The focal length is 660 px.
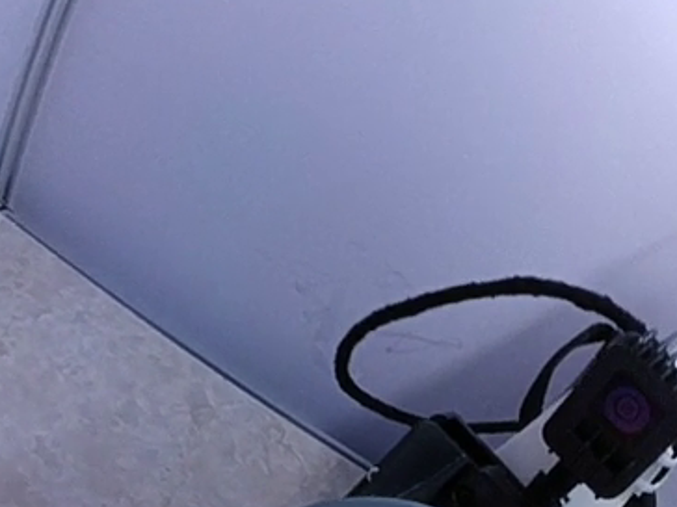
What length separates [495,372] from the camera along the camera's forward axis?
2.268 ft

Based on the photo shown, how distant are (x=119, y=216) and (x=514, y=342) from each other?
1.635ft

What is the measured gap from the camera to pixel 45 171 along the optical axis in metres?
0.823

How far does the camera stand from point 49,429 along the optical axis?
0.508 metres

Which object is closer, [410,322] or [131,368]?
[131,368]

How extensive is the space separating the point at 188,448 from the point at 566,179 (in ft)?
1.465

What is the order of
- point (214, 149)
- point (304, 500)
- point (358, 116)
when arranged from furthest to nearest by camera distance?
point (214, 149) > point (358, 116) > point (304, 500)

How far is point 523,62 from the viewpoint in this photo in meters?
0.613

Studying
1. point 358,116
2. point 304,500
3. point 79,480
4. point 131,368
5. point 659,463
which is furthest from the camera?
point 358,116

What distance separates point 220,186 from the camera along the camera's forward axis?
2.447ft

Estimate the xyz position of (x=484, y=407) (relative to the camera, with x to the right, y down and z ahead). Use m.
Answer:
(0.162, 0.170, 0.704)

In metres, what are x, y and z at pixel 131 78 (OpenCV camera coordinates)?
(-0.250, -0.213, 0.751)

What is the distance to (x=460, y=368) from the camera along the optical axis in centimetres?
70.3

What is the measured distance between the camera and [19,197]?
0.847 meters

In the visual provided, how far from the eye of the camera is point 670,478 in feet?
2.139

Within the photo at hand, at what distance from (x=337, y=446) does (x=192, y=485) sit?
0.218 metres

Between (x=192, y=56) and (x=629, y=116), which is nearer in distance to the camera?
(x=629, y=116)

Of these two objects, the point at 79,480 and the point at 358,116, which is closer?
the point at 79,480

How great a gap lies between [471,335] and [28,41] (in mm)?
646

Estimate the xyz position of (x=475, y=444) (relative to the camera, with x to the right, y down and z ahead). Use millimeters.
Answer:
(49, 68, 225)

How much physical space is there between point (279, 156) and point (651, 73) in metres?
0.399

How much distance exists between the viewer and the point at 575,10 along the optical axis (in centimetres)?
58.5

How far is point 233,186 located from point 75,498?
395 millimetres
